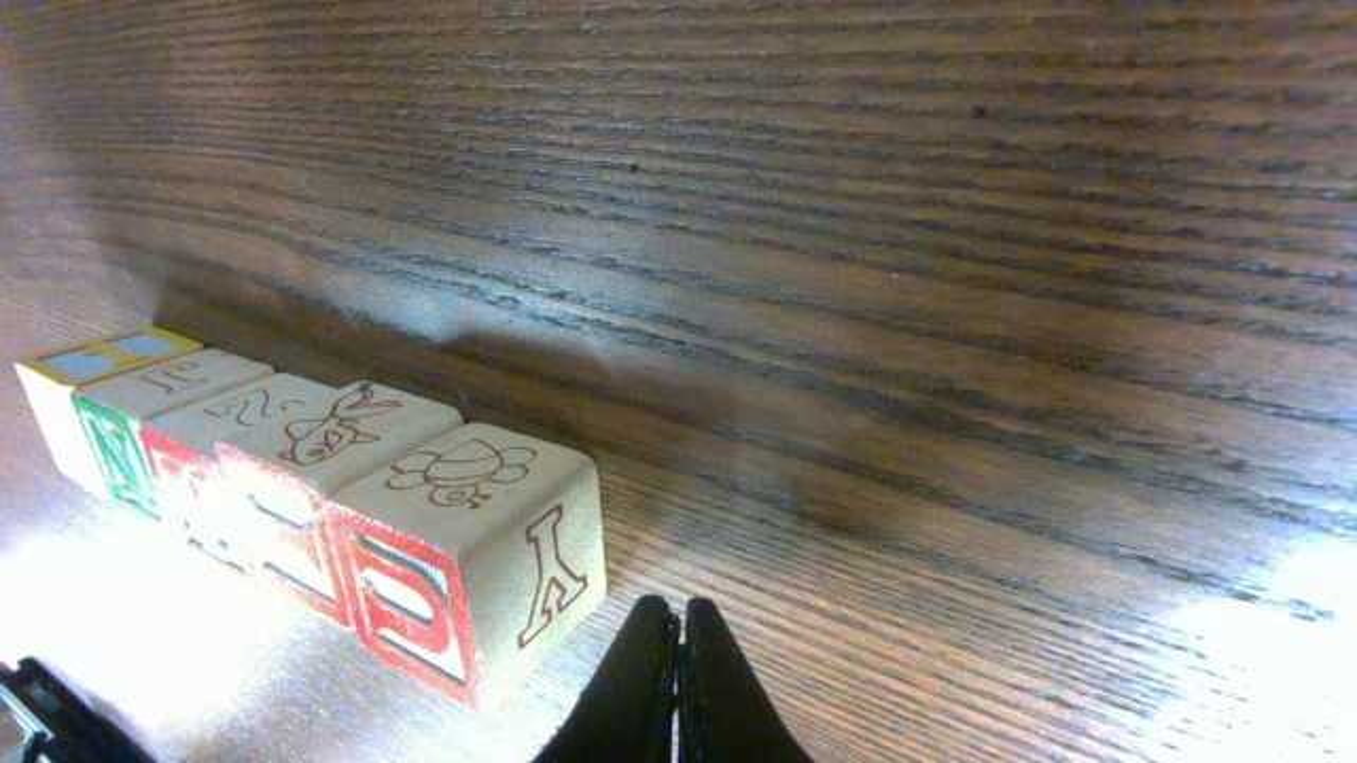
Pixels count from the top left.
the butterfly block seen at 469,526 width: 0.045 m
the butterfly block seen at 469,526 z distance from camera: 0.097 m
